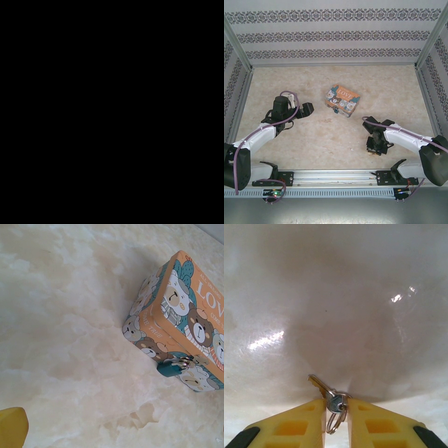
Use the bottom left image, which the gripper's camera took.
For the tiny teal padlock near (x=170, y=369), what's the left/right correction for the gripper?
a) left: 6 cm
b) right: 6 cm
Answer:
b)
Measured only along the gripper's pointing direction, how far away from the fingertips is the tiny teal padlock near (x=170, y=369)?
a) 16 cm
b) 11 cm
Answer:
a)
